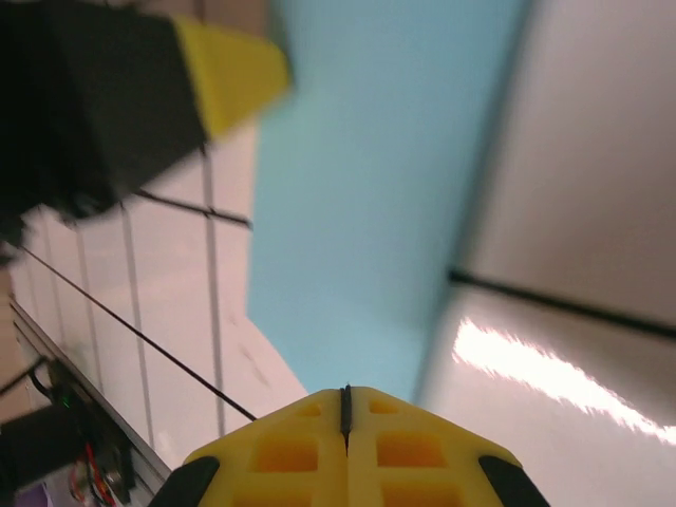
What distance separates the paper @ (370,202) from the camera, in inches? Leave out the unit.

5.3

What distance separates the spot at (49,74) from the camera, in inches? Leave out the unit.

4.3

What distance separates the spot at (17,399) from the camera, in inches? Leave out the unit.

25.4

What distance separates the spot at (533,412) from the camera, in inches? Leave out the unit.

4.4

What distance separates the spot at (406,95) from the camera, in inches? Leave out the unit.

4.7

